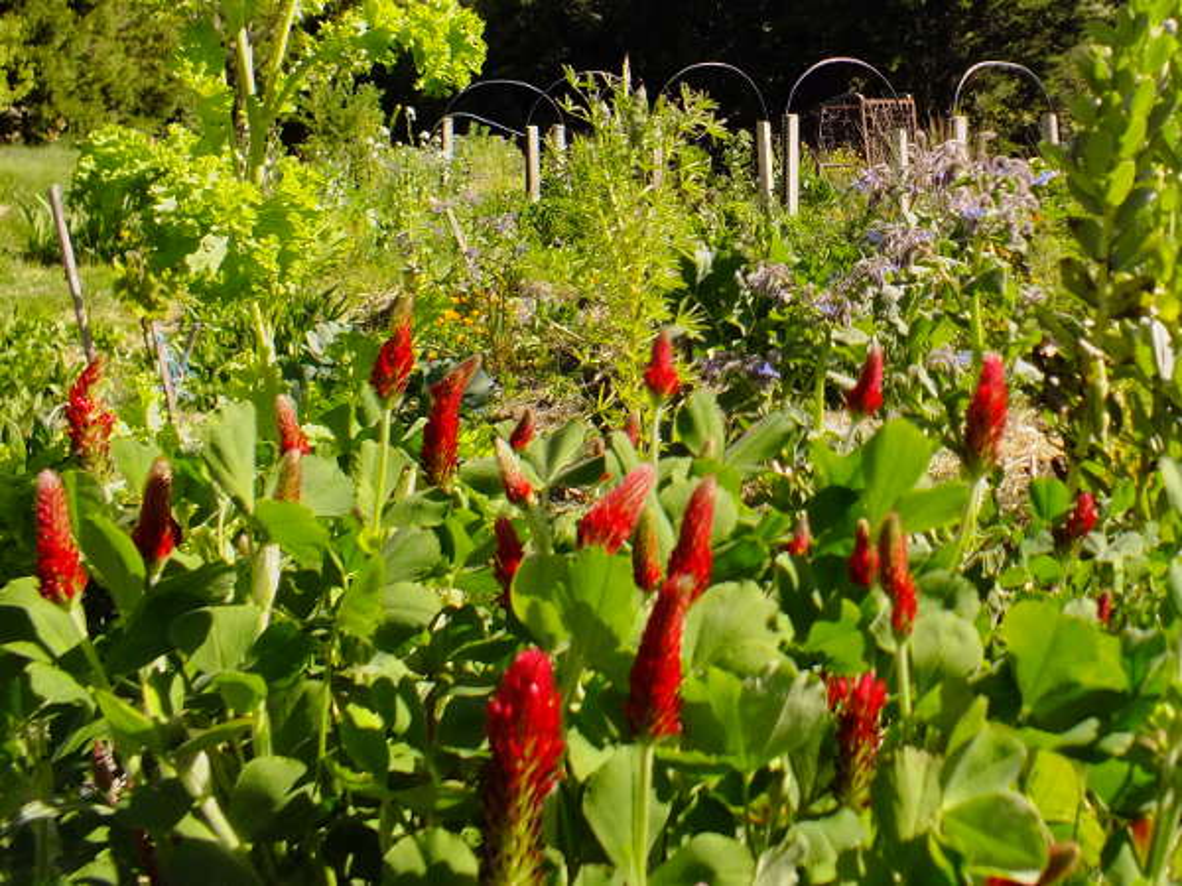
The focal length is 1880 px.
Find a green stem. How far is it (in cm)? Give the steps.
Location: (381, 475)
Endpoints: (377, 546), (387, 406)
Span in the image = sqrt((387 - 377)^2 + (546 - 406)^2) = 140 px
Real span ≈ 5.4 cm
Distance from the camera = focal length * real span / span in the image = 1880 * 5.4 / 140 = 72.5 cm
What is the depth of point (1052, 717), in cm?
61.5
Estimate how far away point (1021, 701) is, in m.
0.627
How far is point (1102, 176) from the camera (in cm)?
108.3
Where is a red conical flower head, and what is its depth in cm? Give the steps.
Location: (660, 664)
Endpoints: (649, 737), (676, 575)
Span in the image = sqrt((676 - 649)^2 + (737 - 575)^2) = 164 px
Real span ≈ 4.8 cm
Distance from the camera = focal length * real span / span in the image = 1880 * 4.8 / 164 = 55.0 cm
